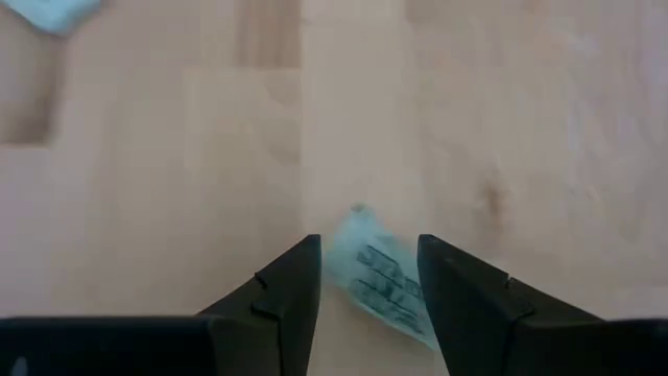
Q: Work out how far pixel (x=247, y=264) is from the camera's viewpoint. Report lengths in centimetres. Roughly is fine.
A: About 13 cm from the camera.
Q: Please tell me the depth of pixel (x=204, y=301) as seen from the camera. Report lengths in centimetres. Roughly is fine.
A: Roughly 12 cm from the viewpoint.
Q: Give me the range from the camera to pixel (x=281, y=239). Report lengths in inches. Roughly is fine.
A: Roughly 5 in.
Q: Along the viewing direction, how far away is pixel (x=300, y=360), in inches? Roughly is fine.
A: 3 in or so.
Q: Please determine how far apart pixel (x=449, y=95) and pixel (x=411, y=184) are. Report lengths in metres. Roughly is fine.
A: I get 0.04 m.
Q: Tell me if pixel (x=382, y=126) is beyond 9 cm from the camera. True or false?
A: true
